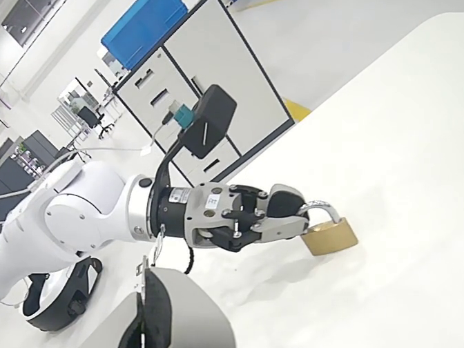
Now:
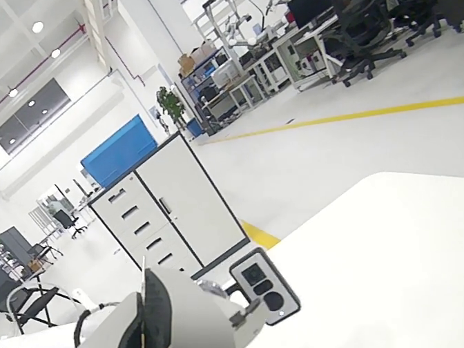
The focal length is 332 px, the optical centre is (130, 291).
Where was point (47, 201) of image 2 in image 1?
[69, 98]
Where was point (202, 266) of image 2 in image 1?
[239, 155]
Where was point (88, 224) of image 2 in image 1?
[115, 121]
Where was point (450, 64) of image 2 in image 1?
out of view
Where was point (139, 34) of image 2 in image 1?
out of view
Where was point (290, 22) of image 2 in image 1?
out of view
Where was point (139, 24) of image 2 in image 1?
out of view
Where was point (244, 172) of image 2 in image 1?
[293, 40]
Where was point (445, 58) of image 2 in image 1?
out of view
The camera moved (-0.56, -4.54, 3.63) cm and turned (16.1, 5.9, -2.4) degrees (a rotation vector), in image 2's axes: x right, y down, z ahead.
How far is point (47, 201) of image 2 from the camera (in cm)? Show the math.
In image 1: (69, 98)
Lens distortion: too large to triangulate
Estimated depth ≈ 678.1 cm
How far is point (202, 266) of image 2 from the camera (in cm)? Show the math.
In image 1: (239, 155)
Lens distortion: small
Without the rotation = (239, 155) rotated by (-16.1, -5.9, 2.4) degrees = (199, 261)
Disparity in y = 261 - 266 = -5 px, too small to triangulate
Estimated depth ≈ 248.7 cm
